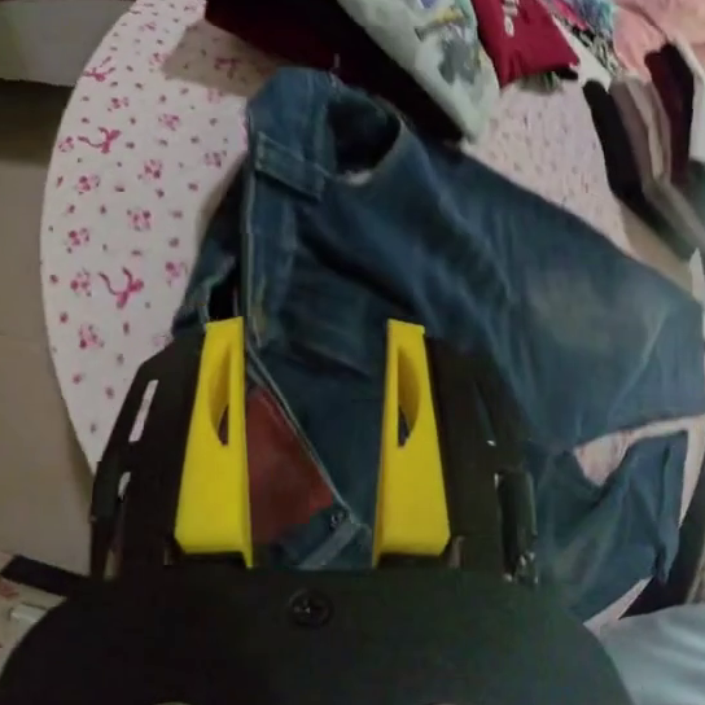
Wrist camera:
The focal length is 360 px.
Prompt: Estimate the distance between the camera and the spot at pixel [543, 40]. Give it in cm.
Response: 37 centimeters

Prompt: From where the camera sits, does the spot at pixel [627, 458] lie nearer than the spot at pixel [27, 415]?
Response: yes

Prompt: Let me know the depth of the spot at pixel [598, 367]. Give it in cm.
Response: 38 centimeters

